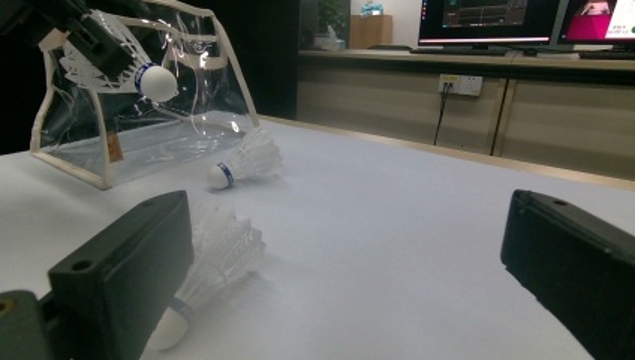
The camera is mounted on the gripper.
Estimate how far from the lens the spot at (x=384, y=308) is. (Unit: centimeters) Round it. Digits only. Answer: 20
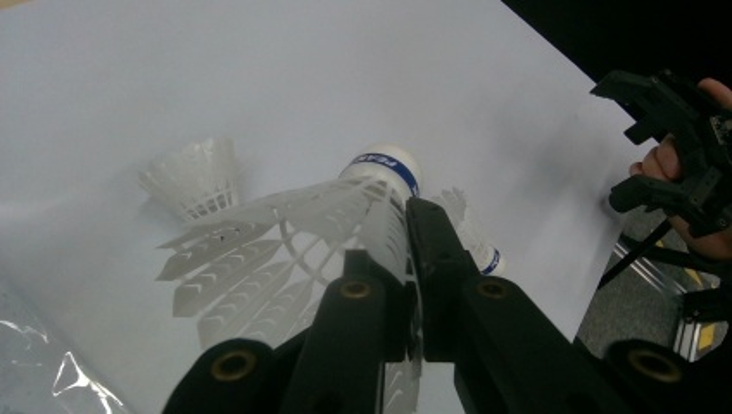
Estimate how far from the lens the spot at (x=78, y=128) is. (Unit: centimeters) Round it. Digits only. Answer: 26
